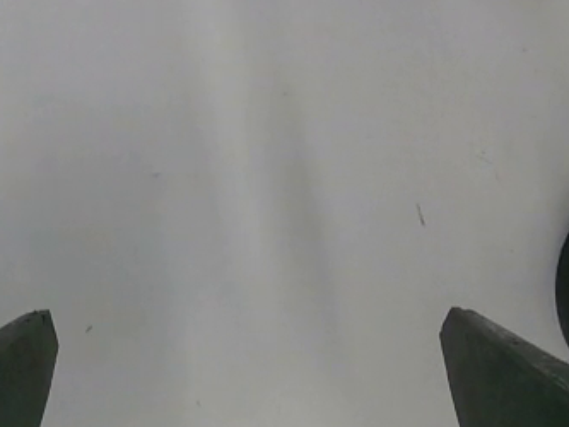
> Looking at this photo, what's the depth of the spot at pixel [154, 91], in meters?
I'd say 0.287 m.
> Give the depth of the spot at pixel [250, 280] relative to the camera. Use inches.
Roughly 11.3 in.
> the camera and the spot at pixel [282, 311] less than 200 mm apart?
no
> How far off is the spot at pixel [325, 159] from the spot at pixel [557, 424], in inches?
roughly 8.2 in
